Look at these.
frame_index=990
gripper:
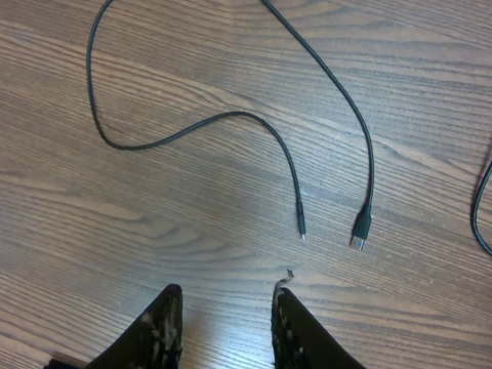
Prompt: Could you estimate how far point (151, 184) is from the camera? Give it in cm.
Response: 37.5 cm

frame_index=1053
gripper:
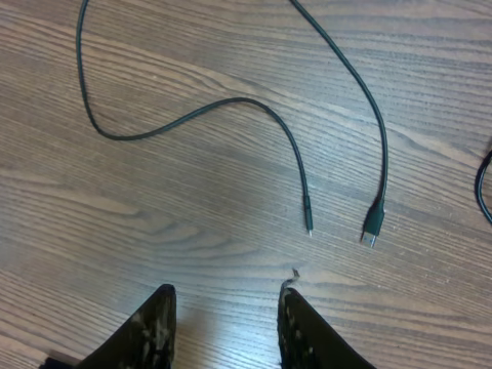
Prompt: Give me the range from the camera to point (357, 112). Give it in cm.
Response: 33.7 cm

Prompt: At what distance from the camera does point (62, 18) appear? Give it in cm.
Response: 33.6 cm

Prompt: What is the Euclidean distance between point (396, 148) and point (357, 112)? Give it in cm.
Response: 5.3 cm

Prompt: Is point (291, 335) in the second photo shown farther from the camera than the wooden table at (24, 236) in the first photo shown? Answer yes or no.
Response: no

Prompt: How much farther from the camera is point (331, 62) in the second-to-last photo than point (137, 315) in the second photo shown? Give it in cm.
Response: 29.2 cm

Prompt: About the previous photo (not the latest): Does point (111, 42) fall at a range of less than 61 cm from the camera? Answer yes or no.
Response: yes

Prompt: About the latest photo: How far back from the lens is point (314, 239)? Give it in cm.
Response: 35.2 cm

